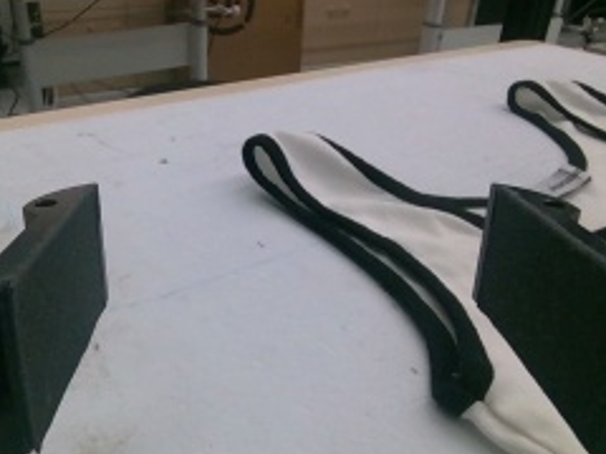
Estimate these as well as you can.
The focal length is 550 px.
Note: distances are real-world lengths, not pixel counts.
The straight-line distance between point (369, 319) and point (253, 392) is 5.6 cm.
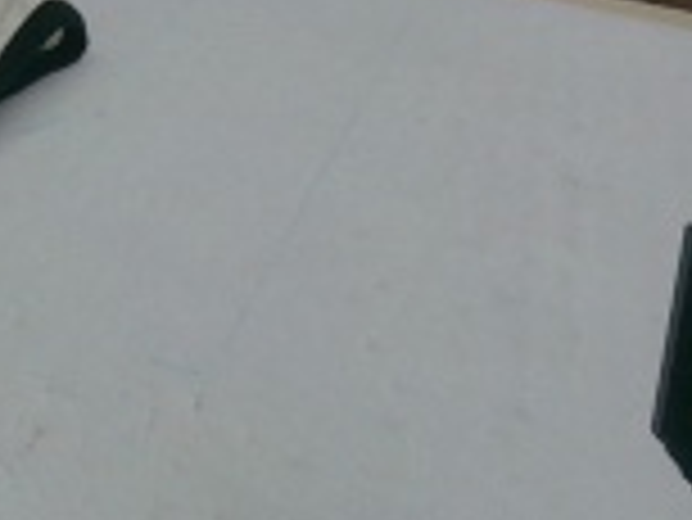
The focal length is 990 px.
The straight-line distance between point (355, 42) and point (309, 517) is 19.9 cm.
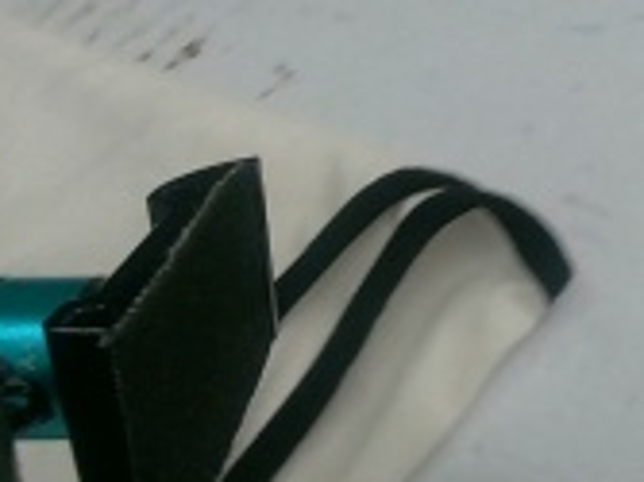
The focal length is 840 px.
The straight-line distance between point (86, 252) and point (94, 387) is 13.8 cm.
